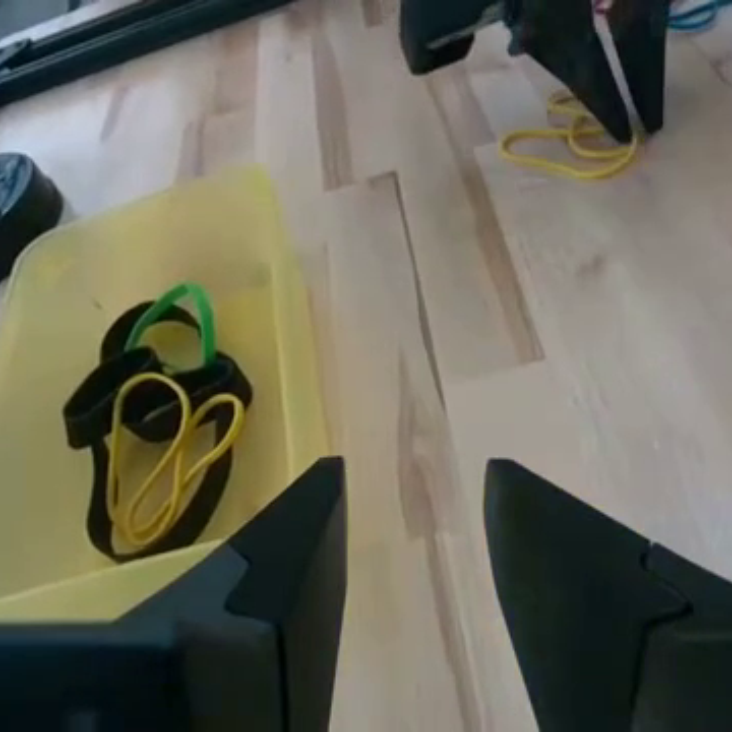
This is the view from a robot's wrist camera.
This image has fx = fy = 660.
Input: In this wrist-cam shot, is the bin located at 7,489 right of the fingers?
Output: No.
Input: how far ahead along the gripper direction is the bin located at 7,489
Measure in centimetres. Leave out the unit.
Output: 11.7
